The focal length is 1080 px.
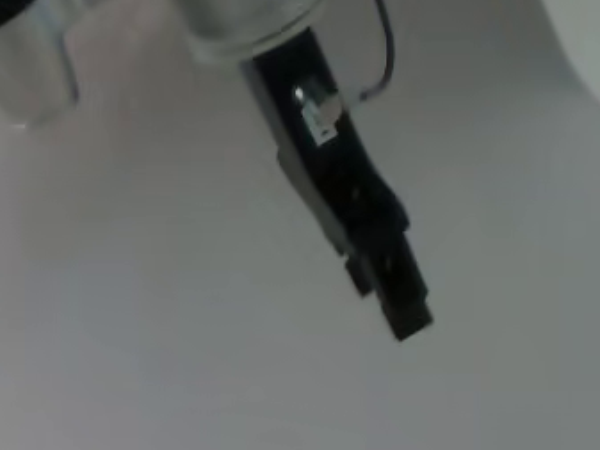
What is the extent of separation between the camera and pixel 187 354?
614 mm

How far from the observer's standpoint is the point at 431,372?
1.785ft

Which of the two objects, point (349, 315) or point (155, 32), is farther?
point (155, 32)

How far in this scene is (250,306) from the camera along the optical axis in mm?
619

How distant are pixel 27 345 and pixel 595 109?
1.204 ft

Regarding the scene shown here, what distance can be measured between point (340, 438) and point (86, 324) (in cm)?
20.1

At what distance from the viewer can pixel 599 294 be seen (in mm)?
537

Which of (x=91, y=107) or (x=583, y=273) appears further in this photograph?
(x=91, y=107)

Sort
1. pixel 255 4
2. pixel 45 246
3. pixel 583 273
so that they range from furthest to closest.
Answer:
pixel 45 246
pixel 583 273
pixel 255 4

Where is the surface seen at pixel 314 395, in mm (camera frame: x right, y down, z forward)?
(7, 89, 562)

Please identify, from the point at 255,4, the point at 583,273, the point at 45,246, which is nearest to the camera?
the point at 255,4

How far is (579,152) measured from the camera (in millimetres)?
599

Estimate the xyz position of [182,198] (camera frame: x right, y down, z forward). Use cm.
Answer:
(-7.6, -1.7, 70.2)

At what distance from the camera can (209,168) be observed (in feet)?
2.33

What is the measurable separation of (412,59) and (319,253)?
0.522 feet

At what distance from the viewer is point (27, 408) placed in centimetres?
63.7

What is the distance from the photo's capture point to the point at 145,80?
802 mm

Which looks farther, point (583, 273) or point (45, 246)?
point (45, 246)

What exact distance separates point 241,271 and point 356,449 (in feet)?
0.49

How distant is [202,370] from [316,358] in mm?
68

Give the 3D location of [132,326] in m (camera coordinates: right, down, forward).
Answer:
(-0.100, 0.061, 0.646)

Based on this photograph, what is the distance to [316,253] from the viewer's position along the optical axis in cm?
62.4

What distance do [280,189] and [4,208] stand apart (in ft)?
0.74
